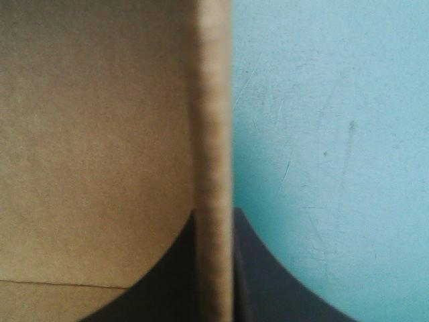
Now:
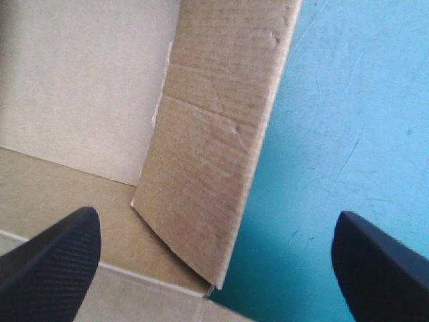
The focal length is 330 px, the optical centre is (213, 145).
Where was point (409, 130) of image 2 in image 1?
[325, 152]
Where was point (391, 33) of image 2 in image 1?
[302, 85]
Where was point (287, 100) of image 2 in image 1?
[235, 137]
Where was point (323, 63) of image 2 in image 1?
[258, 109]
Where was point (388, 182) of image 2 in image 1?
[316, 192]
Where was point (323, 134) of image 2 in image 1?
[264, 159]
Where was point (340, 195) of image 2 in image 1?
[283, 205]
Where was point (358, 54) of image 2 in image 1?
[281, 101]
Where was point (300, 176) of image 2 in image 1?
[251, 193]
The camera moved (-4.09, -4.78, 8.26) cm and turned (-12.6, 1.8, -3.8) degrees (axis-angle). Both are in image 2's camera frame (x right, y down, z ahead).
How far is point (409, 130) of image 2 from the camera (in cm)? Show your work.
Same point in image 1: (325, 152)
Lens distortion: small
Corrected for the turn = (325, 152) rotated by (12.6, -1.8, 3.8) degrees = (317, 86)
Disparity in x = 317 - 409 = -92 px
Pixels from centre = 317 - 213 = 104 px
Depth = (focal length × move right - pixels from centre × move ahead) / disparity = (330 × (-4.09) - 104 × 8.26) / (-92) = (-1349.7 - 859.04) / (-92) = -2208.74 / (-92) = 24.0 cm
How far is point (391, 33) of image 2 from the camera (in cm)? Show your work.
Same point in image 1: (302, 85)
Lens distortion: small
Corrected for the turn = (302, 85) rotated by (12.6, -1.8, 3.8) degrees = (303, 13)
Disparity in x = 303 - 391 = -88 px
Pixels from centre = 303 - 213 = 90 px
Depth = (focal length × move right - pixels from centre × move ahead) / disparity = (330 × (-4.09) - 90 × 8.26) / (-88) = (-1349.7 - 743.4) / (-88) = -2093.1 / (-88) = 23.8 cm
